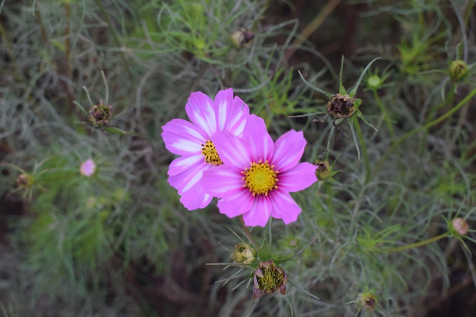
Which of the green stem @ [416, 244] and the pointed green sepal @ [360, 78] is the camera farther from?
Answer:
The green stem.
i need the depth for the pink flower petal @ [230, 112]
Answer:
0.380 meters.
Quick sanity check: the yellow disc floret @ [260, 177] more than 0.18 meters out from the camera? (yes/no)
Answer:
Yes.
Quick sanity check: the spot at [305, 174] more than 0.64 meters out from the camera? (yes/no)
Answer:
No.
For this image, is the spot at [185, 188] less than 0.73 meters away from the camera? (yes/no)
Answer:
Yes.
